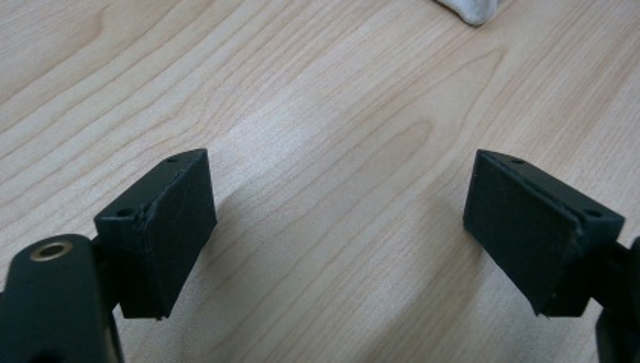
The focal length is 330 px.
Estimate the camera's range to the spot at pixel (575, 272). Report lengths in inches.
=> 2.6
Estimate the camera's range to the spot at pixel (50, 63). Report lengths in inches.
=> 5.3
Estimate the camera's range to the spot at pixel (272, 342). Report lengths in inches.
=> 3.8
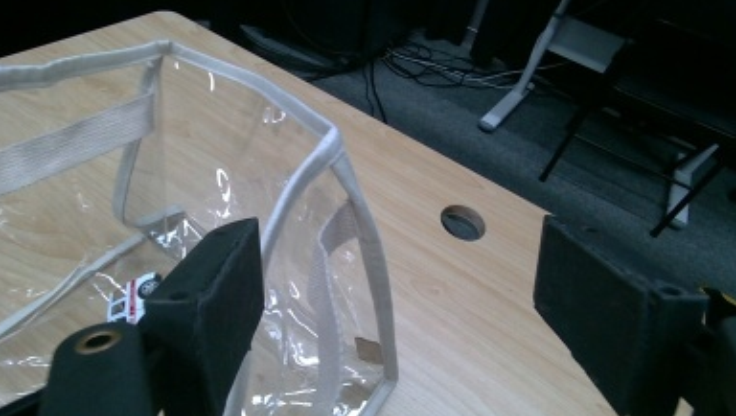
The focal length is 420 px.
Estimate the camera's range to the spot at pixel (250, 58). Report lengths in inches.
=> 22.4
Estimate the camera's range to the spot at pixel (639, 344). Report lengths in inches.
=> 2.6
Estimate the camera's range to the spot at pixel (319, 102). Report lengths in inches.
=> 21.1
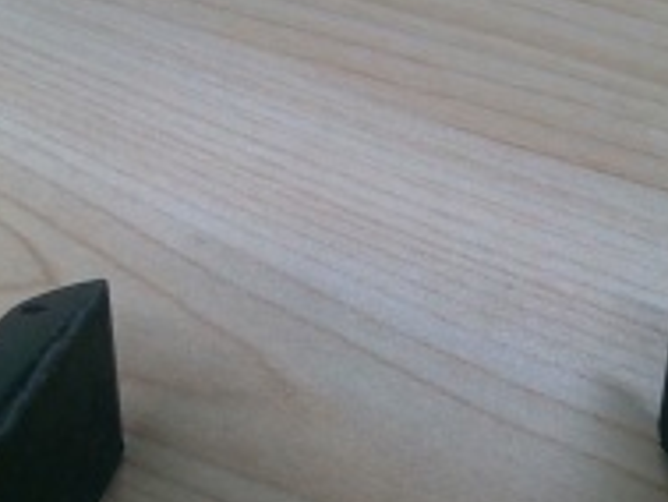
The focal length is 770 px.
Estimate the camera's range to the spot at pixel (217, 295). Report lengths in inches.
=> 4.5
Estimate the camera's range to the spot at pixel (203, 319). Report lengths in inches.
=> 4.5
Estimate the camera's range to the spot at pixel (178, 305). Report lengths in inches.
=> 4.5
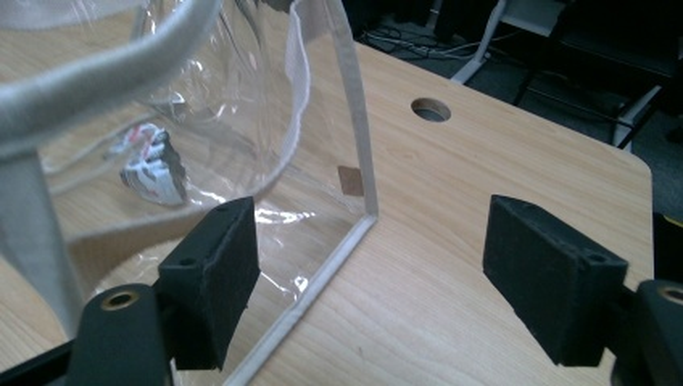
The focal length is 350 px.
Estimate the camera's range to the spot at pixel (306, 336). Report lengths in inches.
=> 9.1
Estimate the camera's range to the spot at pixel (620, 94). Report lengths in inches.
=> 67.9
Estimate the camera's range to the spot at pixel (421, 234). Report lengths in inches.
=> 11.7
